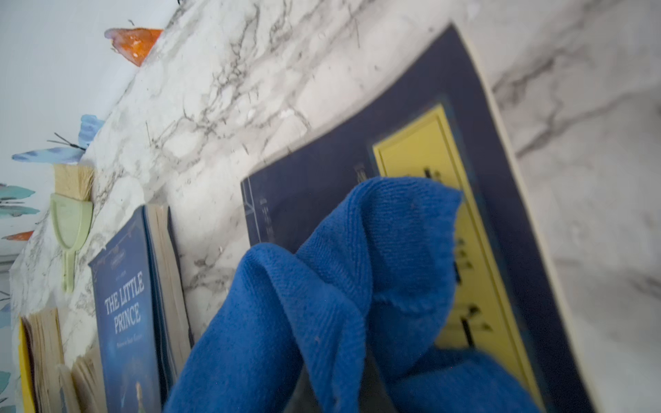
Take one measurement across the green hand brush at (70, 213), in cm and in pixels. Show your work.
Physical span ≈ 15.6 cm
Edge pixels: (69, 292), (72, 165)
Apparent span = √((72 - 69)² + (292 - 165)²) = 127 px
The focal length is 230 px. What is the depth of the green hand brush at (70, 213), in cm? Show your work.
Distance = focal length · physical span / apparent span = 230 · 15.6 / 127 = 28.3 cm
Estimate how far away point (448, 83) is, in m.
0.094
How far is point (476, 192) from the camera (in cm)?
8.4
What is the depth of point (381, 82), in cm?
10.9
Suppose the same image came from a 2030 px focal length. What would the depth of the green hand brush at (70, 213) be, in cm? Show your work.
Distance = focal length · physical span / apparent span = 2030 · 15.6 / 127 = 249.4 cm
